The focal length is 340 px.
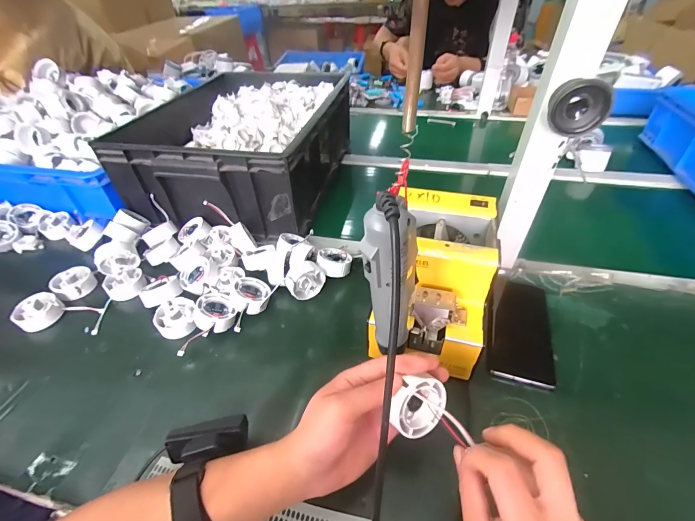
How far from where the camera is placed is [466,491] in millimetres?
253

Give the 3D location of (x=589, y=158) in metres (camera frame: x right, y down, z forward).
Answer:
(0.534, -0.225, 0.743)

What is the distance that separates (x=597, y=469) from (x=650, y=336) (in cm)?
20.0

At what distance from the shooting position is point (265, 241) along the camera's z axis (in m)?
0.61

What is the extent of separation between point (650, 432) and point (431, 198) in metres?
0.35

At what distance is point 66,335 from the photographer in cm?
47.7

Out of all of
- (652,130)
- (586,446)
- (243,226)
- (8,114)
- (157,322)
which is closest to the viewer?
(586,446)

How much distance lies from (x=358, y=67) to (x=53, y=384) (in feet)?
6.67

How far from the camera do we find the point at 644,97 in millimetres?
829

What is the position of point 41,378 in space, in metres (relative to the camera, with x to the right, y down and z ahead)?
(-0.386, 0.148, 0.425)

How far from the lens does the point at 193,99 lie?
0.78 metres

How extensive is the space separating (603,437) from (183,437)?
0.42 meters

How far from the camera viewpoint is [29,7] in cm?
84.1

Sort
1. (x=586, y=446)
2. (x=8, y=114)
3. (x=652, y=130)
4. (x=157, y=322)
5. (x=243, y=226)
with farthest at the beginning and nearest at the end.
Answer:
(x=652, y=130), (x=8, y=114), (x=243, y=226), (x=157, y=322), (x=586, y=446)

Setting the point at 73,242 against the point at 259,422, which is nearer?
the point at 259,422

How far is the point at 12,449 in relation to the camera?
374mm

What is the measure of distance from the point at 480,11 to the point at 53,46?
4.553ft

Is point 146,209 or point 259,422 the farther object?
point 146,209

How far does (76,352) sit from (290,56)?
2222 millimetres

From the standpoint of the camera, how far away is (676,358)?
1.366 feet

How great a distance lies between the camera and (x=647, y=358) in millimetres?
412

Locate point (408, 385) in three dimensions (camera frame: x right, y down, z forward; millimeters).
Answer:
(52, 105, 284)

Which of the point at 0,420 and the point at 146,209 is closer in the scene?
the point at 0,420
